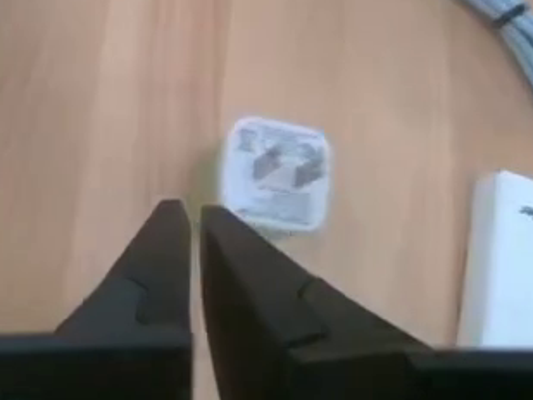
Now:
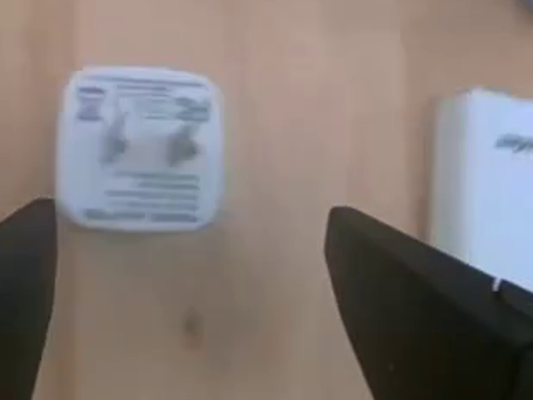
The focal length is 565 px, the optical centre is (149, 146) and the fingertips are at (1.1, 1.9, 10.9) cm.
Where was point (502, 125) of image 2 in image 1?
[524, 199]
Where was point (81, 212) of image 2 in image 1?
[237, 210]
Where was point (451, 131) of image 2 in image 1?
[485, 198]
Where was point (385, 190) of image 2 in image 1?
[436, 232]
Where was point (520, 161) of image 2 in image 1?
out of view
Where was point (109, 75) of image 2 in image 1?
[260, 123]
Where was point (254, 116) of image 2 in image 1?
[349, 164]
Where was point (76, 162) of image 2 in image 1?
[235, 177]
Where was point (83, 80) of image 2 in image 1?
[244, 124]
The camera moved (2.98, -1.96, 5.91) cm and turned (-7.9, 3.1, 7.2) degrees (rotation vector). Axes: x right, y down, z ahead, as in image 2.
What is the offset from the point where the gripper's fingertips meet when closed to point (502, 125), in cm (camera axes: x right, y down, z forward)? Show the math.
Same point in image 1: (524, 199)
Lens distortion: small
With the camera's turn undone = (524, 199) rotated by (7.9, -3.1, -7.2) degrees = (481, 77)
Parallax in y = 77 - 125 = -48 px
Pixels from centre = 77 - 146 = -69 px
Depth = (focal length × move down - pixels from centre × move ahead) / parallax = (565 × (-1.96) - (-69) × 5.91) / (-48) = (-1107.4 - (-407.79)) / (-48) = -699.61 / (-48) = 14.6 cm
Right of the camera = (x - centre x) × depth / focal length = (502 - 149) × 14.6 / 565 = 9.1 cm
Down from the camera = (y - centre y) × depth / focal length = (125 - 146) × 14.6 / 565 = -0.5 cm
From the fingertips = (right, down, depth) - fingertips = (9.1, -0.5, 14.6) - (1.1, 1.9, 10.9) = (8.0, -2.4, 3.7) cm
Would the fingertips close on that exact spot? no
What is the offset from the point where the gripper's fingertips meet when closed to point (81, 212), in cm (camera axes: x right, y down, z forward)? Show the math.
Same point in image 1: (237, 210)
Lens distortion: small
With the camera's turn undone = (237, 210) rotated by (7.9, -3.1, -7.2) degrees = (208, 122)
Parallax in x = 208 - 81 = 127 px
Pixels from centre = 208 - 149 = 59 px
Depth = (focal length × move right - pixels from centre × move ahead) / parallax = (565 × 2.98 - 59 × 5.91) / 127 = (1683.7 - 348.69) / 127 = 1335.01 / 127 = 10.5 cm
Right of the camera = (x - centre x) × depth / focal length = (81 - 149) × 10.5 / 565 = -1.3 cm
Down from the camera = (y - centre y) × depth / focal length = (212 - 146) × 10.5 / 565 = 1.2 cm
From the fingertips = (right, down, depth) - fingertips = (-1.3, 1.2, 10.5) - (1.1, 1.9, 10.9) = (-2.4, -0.7, -0.4) cm
Would the fingertips close on that exact spot? maybe
